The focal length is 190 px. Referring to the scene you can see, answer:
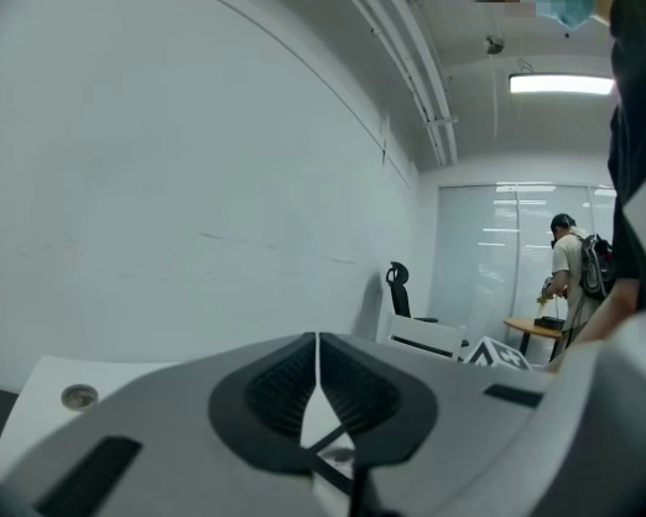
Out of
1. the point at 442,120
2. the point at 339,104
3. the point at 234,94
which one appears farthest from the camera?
the point at 442,120

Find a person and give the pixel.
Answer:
[567, 273]

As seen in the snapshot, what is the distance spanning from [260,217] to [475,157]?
3.087 meters

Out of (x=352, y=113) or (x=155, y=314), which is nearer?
(x=155, y=314)

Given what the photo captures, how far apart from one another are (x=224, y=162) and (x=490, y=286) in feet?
9.525

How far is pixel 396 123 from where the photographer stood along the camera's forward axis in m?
1.864

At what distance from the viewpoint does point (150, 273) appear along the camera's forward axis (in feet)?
1.512

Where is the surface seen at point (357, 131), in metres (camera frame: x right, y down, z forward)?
(0.264, -0.959, 1.217)

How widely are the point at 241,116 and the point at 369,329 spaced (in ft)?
5.821

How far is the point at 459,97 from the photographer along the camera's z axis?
1777mm

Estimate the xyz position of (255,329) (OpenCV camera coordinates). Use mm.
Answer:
(-293, 316, 773)

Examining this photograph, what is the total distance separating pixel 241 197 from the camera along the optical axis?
2.196ft

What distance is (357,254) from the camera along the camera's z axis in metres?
1.331

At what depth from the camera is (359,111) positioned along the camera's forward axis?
4.054 feet

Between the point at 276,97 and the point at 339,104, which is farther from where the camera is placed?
the point at 339,104

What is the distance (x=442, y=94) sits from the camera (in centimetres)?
121.2

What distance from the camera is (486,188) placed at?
1971mm

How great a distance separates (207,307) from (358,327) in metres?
1.164
